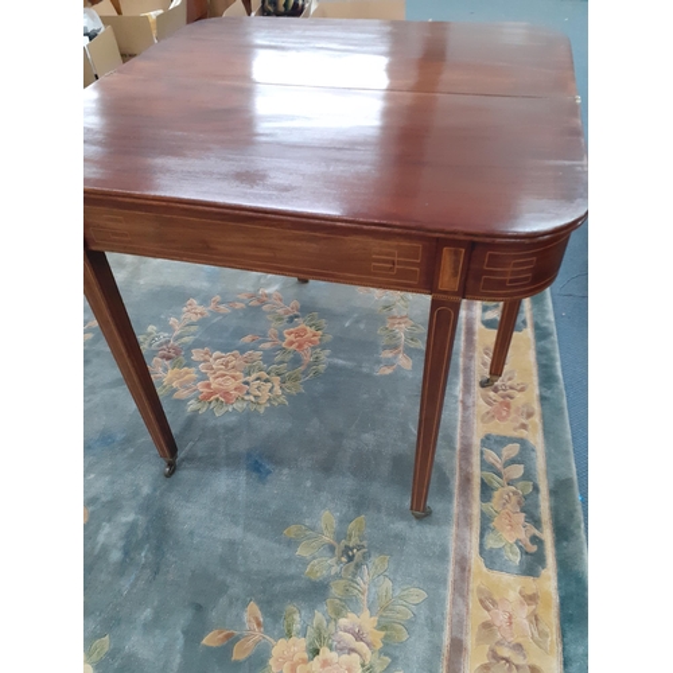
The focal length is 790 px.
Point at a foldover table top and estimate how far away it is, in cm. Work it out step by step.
Location: (346, 127)
Edges: (84, 119), (580, 135)
Size in the image = √((580 − 84)² + (135 − 119)²) = 496 px
Real size ≈ 94.8 cm
Distance from the camera = focal length × real size / size in the image = 790 × 94.8 / 496 = 151.0 cm
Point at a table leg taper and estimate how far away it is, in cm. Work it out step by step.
Location: (127, 350)
Edges: (86, 251), (172, 471)
Size in the image = √((172 − 86)² + (471 − 251)²) = 236 px
Real size ≈ 49.9 cm
Distance from the camera = focal length × real size / size in the image = 790 × 49.9 / 236 = 167.0 cm
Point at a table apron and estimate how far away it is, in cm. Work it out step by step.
Location: (334, 251)
Edges: (88, 230), (556, 271)
Size in the image = √((556 − 88)² + (271 − 230)²) = 470 px
Real size ≈ 80.7 cm
Distance from the camera = focal length × real size / size in the image = 790 × 80.7 / 470 = 135.6 cm
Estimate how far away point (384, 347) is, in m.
2.243
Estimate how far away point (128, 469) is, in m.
1.954
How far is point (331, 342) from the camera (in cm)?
227.4
